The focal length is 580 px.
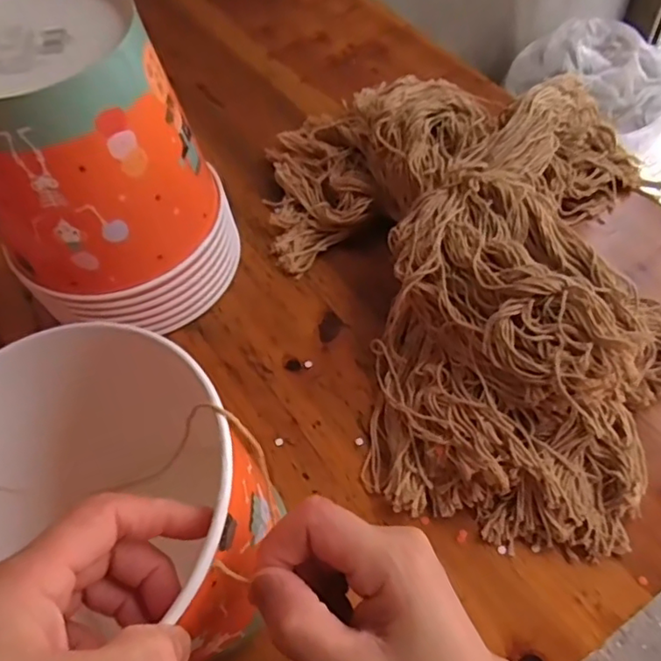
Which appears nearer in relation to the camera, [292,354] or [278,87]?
[292,354]

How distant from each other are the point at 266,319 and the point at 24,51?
21.6cm

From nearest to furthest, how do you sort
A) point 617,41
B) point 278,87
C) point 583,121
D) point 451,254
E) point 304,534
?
1. point 304,534
2. point 451,254
3. point 583,121
4. point 278,87
5. point 617,41

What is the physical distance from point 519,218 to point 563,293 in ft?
0.259

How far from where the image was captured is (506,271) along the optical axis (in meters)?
0.376

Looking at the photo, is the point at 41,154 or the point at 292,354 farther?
the point at 292,354

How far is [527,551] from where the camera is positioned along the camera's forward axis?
0.337m

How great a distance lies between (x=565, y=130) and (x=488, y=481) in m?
0.316

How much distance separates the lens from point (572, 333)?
1.148 ft

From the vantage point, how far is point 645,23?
4.306ft

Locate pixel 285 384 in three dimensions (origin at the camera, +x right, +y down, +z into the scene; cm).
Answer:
(-3.1, 4.2, 42.5)

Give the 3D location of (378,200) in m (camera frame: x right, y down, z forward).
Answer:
(0.042, -0.104, 0.501)

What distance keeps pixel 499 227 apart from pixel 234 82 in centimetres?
36.6

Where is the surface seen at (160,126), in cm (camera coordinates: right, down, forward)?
(-10.3, -12.2, 38.7)

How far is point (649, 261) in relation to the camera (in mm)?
468

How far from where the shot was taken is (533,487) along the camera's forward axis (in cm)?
33.7

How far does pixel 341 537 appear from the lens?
212 mm

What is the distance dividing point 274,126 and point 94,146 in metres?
0.270

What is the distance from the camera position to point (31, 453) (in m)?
0.295

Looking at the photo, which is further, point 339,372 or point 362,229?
point 362,229

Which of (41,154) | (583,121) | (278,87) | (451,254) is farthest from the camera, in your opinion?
(278,87)

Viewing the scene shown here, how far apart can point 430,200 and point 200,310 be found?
0.195 meters

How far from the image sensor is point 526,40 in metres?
1.233
